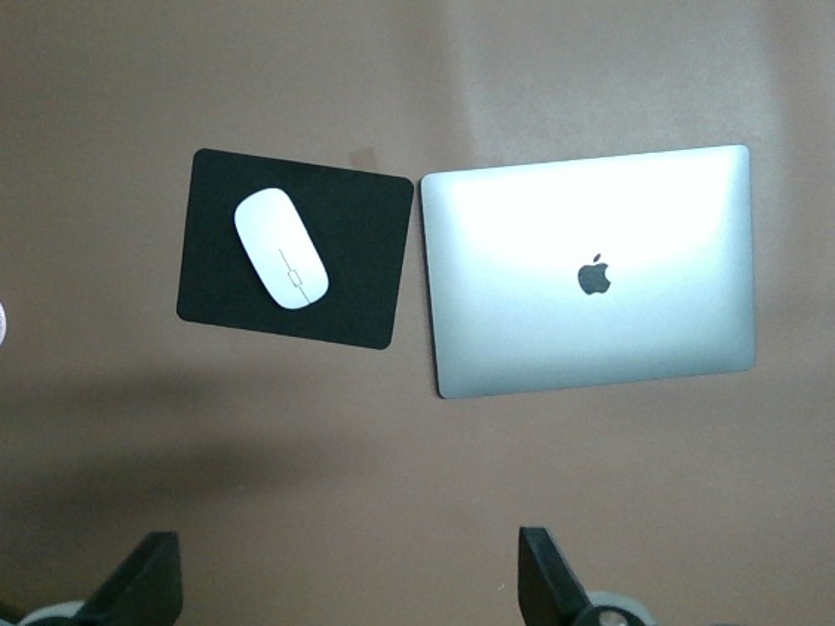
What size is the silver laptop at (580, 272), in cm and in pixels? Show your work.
Physical span ≈ 30.2 cm
Endpoints: (430, 287), (751, 257)
Span in pixels = √((751 − 430)² + (287 − 257)²) = 322 px
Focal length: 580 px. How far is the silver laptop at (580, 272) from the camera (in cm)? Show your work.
Depth = focal length × physical span / span in pixels = 580 × 30.2 / 322 = 54.4 cm
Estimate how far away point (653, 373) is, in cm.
54.6
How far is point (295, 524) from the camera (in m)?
0.570
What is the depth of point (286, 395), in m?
0.555
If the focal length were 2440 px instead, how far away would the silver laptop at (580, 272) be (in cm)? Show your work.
Depth = focal length × physical span / span in pixels = 2440 × 30.2 / 322 = 228.8 cm
